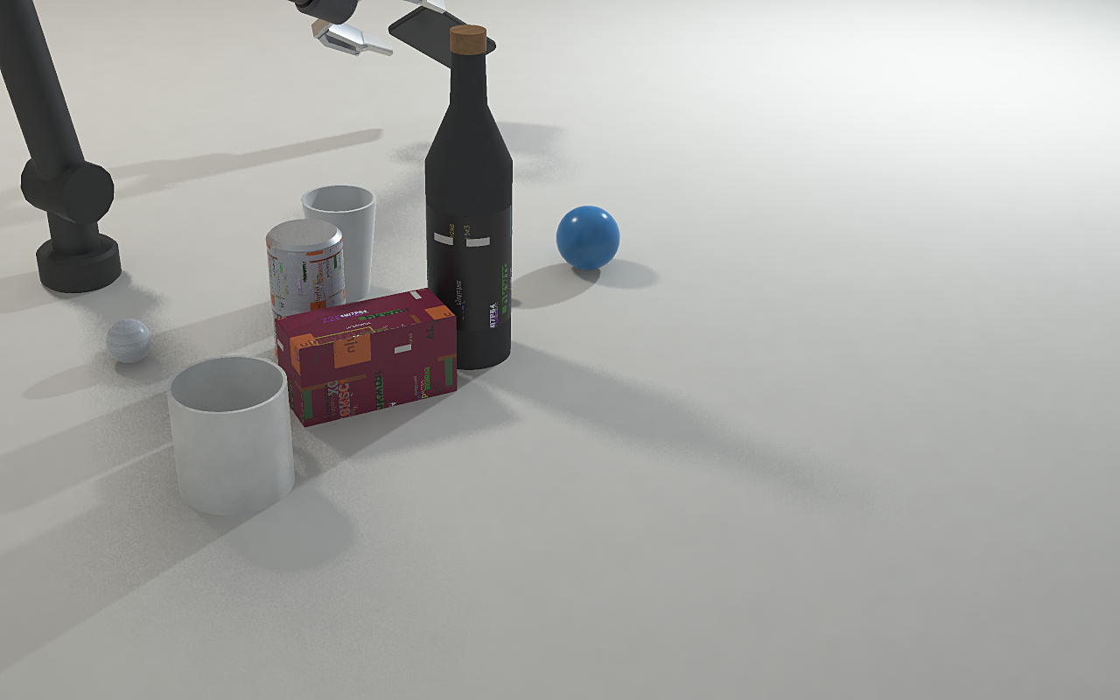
[INFO] camera depth of the cup at (351,228): 4 feet.
[INFO] camera depth of the box at (367,355): 4 feet.
[INFO] camera depth of the ball at (128,340): 4 feet.
